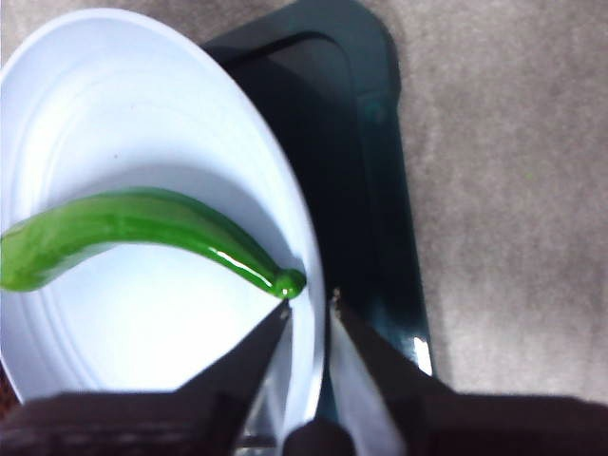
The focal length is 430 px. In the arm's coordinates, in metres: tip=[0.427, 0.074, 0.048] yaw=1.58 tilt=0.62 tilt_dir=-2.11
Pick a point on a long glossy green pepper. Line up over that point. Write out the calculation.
Long glossy green pepper: at (49, 242)
Spot straight below the gripper: (322, 325)
Gap right in the image ≈ -0.113 m
Gap up in the image ≈ 0.019 m
Image right, in the arm's axes = (cos(yaw), sin(yaw)) = (cos(1.58), sin(1.58)) = (-0.009, 1.000)
Image up, in the arm's axes = (-sin(yaw), cos(yaw)) = (-1.000, -0.009)
Move = gap right × image right + gap up × image up = -0.113 × (-0.009, 1.000) + 0.019 × (-1.000, -0.009) = (-0.018, -0.113) m
Goal = tip + move = (0.427, 0.074) + (-0.018, -0.113) = (0.409, -0.039) m
Distance to move = √((-0.018)² + (-0.113)²) = 0.114 m
Lined up before moving (within 0.02 m)? 0.114 ≥ 0.02, so no
